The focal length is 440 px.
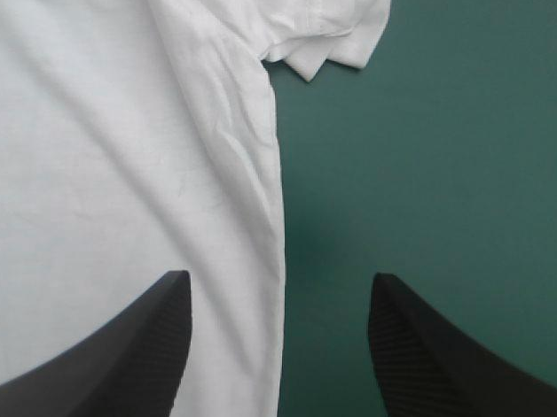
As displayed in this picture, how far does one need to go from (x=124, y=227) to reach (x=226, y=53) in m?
0.10

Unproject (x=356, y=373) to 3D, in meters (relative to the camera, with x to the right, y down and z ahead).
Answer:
(0.039, 0.083, 0.227)

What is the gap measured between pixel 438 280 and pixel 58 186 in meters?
0.20

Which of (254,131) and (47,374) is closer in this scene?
(47,374)

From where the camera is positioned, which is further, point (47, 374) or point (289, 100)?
point (289, 100)

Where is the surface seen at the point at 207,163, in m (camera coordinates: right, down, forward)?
(-0.036, -0.023, 0.223)

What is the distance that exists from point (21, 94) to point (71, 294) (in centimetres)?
10.2

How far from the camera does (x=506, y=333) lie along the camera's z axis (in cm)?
23.0

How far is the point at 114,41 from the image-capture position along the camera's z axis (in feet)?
0.72

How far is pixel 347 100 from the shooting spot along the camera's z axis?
0.23m

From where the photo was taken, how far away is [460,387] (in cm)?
7.1

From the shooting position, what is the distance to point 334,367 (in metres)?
0.23

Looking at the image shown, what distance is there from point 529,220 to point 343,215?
0.10m

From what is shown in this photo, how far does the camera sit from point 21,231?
218mm

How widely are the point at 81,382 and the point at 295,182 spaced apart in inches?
6.52

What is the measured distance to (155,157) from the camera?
21.9 cm

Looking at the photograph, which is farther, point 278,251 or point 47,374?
point 278,251

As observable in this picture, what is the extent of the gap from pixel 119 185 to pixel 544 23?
0.24 meters

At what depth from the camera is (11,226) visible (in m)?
0.22

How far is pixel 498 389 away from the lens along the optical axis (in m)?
0.07

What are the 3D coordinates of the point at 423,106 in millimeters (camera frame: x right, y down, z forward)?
(75, -53, 227)
